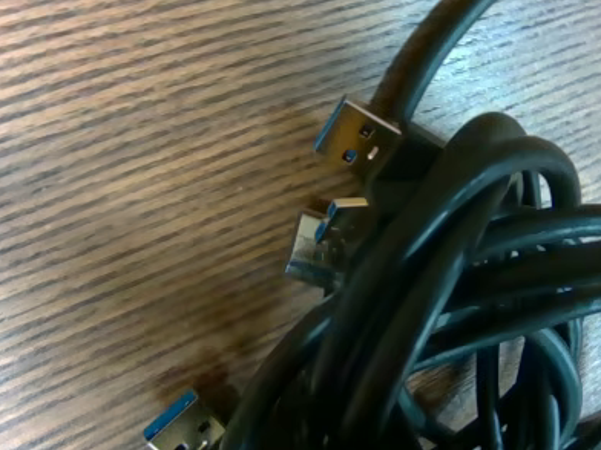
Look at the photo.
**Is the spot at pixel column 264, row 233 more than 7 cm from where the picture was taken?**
yes

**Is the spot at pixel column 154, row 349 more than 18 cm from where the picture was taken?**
no

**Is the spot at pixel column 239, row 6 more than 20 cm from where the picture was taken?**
no

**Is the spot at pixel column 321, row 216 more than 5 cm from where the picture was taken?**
yes

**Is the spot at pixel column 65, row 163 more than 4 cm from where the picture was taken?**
yes

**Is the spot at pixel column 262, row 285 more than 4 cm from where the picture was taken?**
yes

